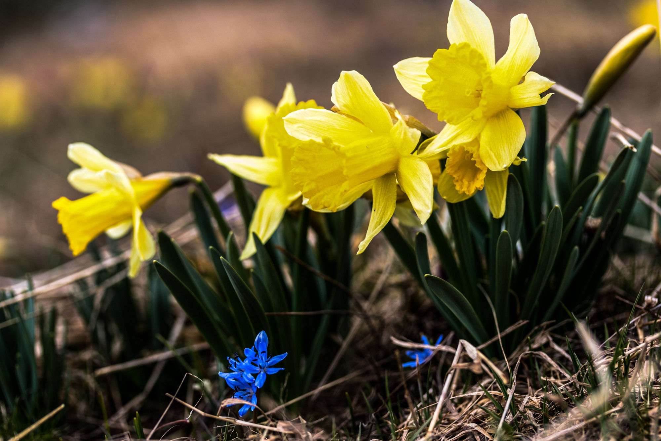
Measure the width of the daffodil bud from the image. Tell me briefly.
Measured across, the daffodil bud comes to 0.4 in.
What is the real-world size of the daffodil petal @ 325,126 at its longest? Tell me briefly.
End to end, the daffodil petal @ 325,126 spans about 1.3 in.
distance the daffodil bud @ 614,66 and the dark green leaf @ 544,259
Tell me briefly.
The straight-line distance between the daffodil bud @ 614,66 and the dark green leaf @ 544,259 is 3.9 in.
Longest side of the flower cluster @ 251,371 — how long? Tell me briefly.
The true length of the flower cluster @ 251,371, not its pixel size, is 1.3 in.
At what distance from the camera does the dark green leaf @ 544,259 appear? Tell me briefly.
The distance from the camera to the dark green leaf @ 544,259 is 8.7 in.
